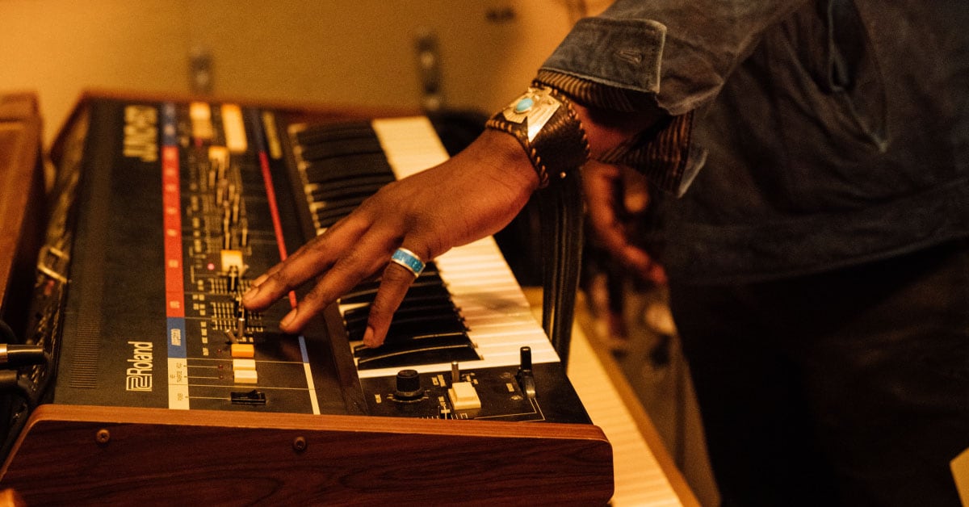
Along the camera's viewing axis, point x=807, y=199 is 48.0 in out.
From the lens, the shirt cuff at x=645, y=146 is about 42.0 in away.
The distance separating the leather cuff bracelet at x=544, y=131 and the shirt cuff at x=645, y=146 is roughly 3.8 in.
